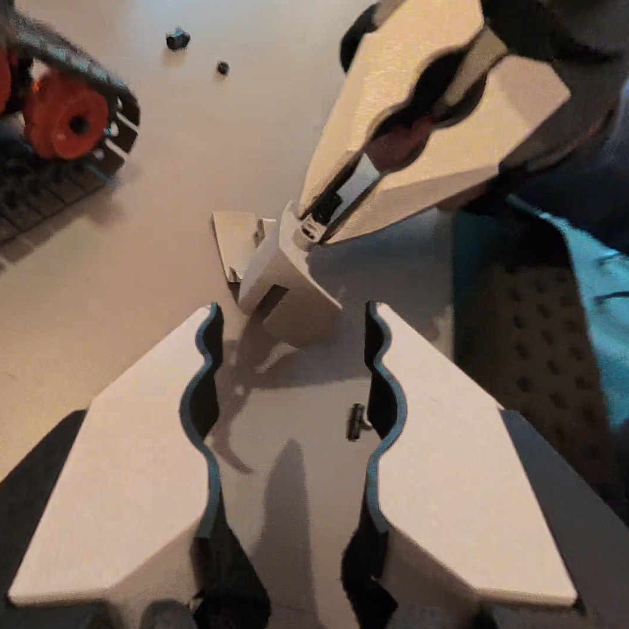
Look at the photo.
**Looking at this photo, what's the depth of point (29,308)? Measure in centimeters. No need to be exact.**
18 centimeters.

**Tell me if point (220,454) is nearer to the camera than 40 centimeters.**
Yes.

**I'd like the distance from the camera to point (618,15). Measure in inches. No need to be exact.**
7 inches.

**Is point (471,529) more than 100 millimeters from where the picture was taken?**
No.

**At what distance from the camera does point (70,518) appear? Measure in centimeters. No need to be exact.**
7 centimeters.

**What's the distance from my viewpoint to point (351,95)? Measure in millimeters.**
163 millimeters.

